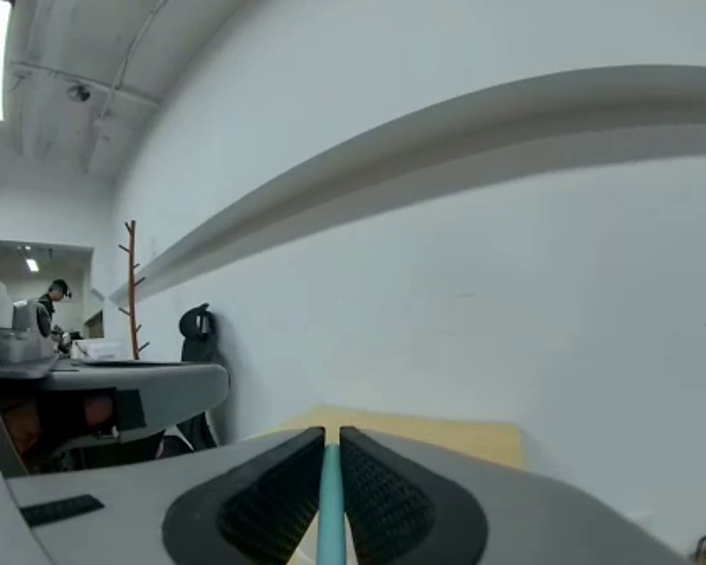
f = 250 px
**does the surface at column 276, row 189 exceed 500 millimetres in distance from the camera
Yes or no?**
Yes.

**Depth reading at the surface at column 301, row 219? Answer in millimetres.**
878 millimetres.

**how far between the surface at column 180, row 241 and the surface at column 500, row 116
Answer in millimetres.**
1345 millimetres.

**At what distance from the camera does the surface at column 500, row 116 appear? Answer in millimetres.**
542 millimetres.

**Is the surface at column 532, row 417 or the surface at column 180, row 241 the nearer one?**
The surface at column 532, row 417.

